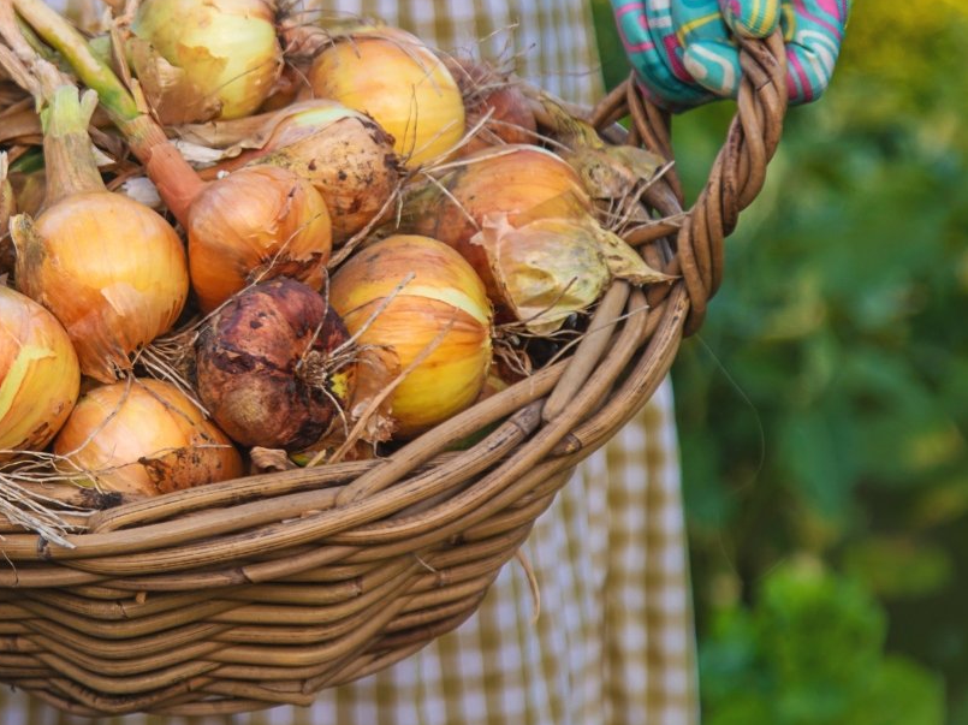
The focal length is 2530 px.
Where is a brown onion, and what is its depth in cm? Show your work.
Position in the image: (144, 440)
Edge pixels: (61, 427), (241, 456)
Apparent span = √((241 − 61)² + (456 − 427)²) = 182 px
Physical span ≈ 6.0 cm
Depth = focal length × physical span / apparent span = 2530 × 6.0 / 182 = 83.4 cm
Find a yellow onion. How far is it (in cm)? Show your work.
Position in the image: (527, 235)
Edge pixels: (439, 183), (655, 280)
Apparent span = √((655 − 439)² + (280 − 183)²) = 237 px
Physical span ≈ 8.4 cm
Depth = focal length × physical span / apparent span = 2530 × 8.4 / 237 = 89.7 cm
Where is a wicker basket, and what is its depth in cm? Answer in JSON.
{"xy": [219, 542], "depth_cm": 78.9}
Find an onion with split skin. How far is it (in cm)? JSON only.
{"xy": [213, 207], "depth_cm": 85.4}
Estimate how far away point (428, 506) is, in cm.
80.9
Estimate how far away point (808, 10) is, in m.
0.884
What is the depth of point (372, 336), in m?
0.851
